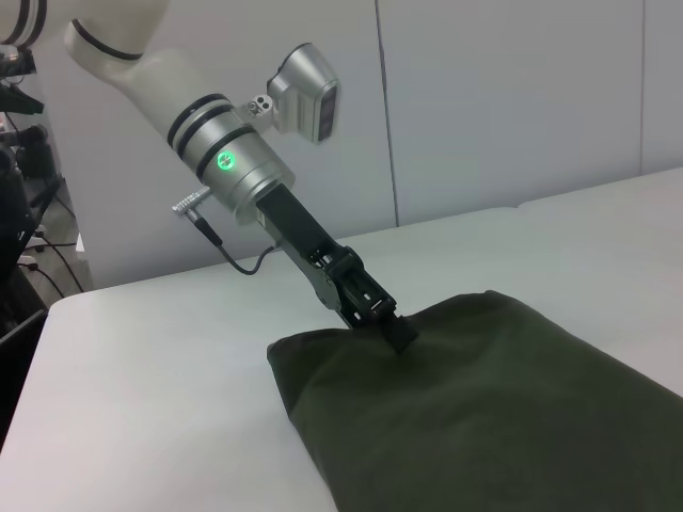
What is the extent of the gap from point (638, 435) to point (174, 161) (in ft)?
1.966

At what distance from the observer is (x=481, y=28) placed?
0.838 meters

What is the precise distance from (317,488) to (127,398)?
0.672ft

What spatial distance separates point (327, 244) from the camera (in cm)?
49.4

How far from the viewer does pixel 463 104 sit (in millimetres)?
861

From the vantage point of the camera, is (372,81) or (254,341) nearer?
(254,341)

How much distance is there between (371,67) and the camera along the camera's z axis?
81.4 cm

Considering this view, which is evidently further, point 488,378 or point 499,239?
point 499,239

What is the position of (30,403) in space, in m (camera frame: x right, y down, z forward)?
(-0.254, 0.116, 0.523)

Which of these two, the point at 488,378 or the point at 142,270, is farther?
the point at 142,270

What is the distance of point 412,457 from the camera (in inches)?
15.10

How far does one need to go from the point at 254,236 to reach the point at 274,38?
0.243 m

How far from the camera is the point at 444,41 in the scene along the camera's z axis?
0.829m

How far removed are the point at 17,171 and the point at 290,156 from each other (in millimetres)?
863

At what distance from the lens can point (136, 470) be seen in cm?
42.2

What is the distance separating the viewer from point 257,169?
1.597ft

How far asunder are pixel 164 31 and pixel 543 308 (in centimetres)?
51.5

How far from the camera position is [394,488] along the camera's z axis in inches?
14.16

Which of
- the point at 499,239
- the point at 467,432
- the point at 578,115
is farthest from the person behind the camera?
the point at 578,115

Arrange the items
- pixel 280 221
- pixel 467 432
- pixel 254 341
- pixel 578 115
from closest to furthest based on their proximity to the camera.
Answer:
pixel 467 432
pixel 280 221
pixel 254 341
pixel 578 115

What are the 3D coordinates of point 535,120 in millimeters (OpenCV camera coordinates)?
(258, -192, 896)

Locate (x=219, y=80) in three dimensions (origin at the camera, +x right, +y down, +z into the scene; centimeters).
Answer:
(-15.2, -21.2, 77.1)

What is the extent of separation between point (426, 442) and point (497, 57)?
613 mm
